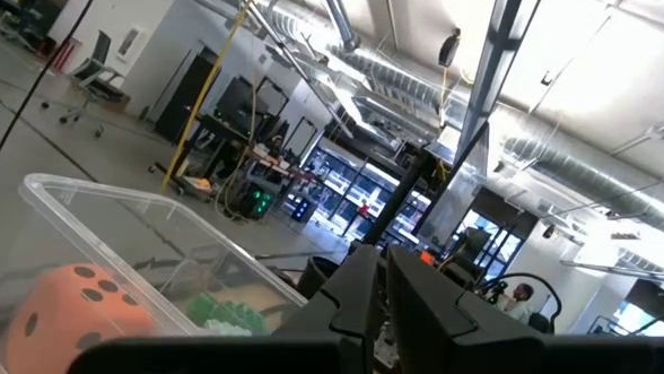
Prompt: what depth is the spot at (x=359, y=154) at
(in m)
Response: Approximately 5.58 metres

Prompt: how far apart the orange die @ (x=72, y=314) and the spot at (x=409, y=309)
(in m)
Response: Approximately 0.31 metres

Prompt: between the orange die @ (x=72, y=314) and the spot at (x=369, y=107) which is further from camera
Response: The spot at (x=369, y=107)

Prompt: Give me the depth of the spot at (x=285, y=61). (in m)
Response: Approximately 5.51 metres

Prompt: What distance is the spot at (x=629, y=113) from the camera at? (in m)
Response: Approximately 3.30 metres

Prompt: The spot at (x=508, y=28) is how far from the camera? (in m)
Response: Approximately 2.12 metres

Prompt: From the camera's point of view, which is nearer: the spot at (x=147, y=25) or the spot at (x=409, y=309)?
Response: The spot at (x=409, y=309)

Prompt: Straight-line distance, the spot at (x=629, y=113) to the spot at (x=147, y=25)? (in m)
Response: Approximately 5.79 metres

